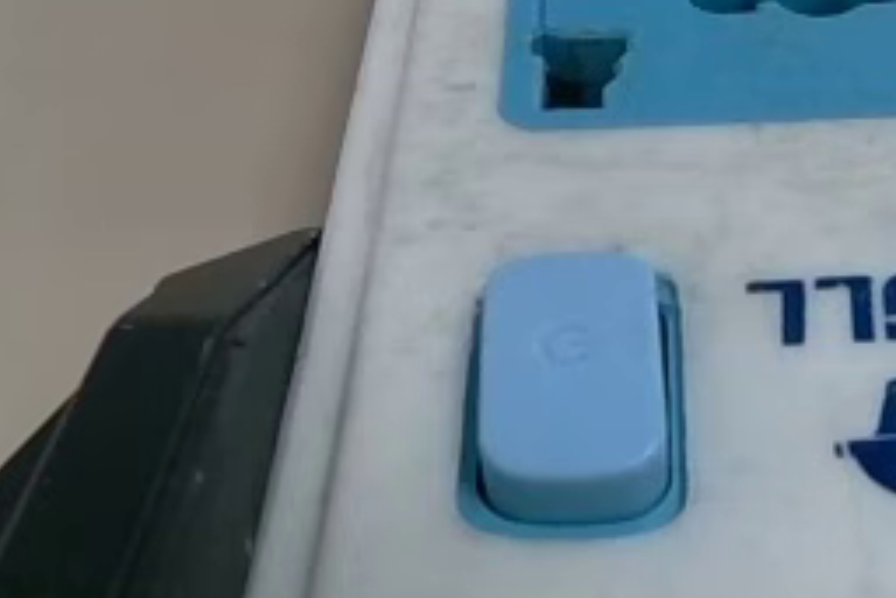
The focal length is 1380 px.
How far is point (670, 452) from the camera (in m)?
0.076
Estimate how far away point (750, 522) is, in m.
0.072
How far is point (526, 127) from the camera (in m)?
0.099
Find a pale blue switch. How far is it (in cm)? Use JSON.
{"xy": [575, 417], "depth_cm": 7.5}
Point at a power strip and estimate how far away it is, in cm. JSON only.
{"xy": [764, 543], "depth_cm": 7.1}
